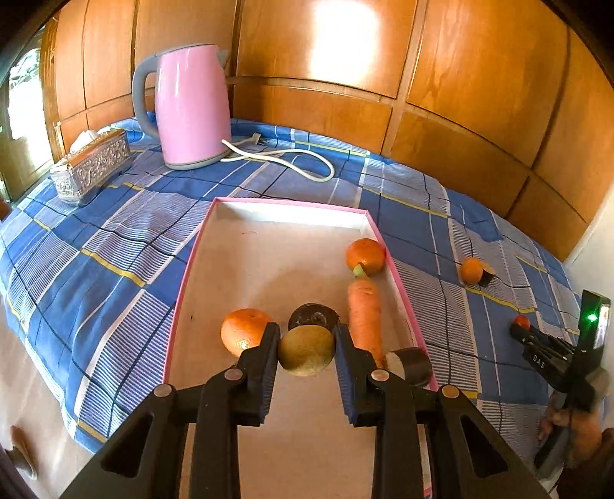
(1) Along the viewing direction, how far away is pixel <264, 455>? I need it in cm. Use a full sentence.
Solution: The estimated depth of pixel <264, 455> from the camera is 11.9cm.
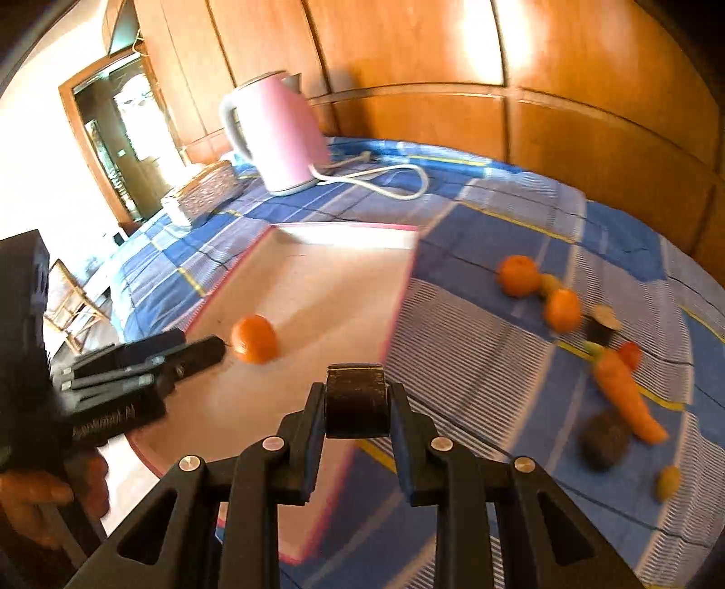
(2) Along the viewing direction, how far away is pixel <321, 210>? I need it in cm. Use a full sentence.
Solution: The estimated depth of pixel <321, 210> from the camera is 39.5cm.
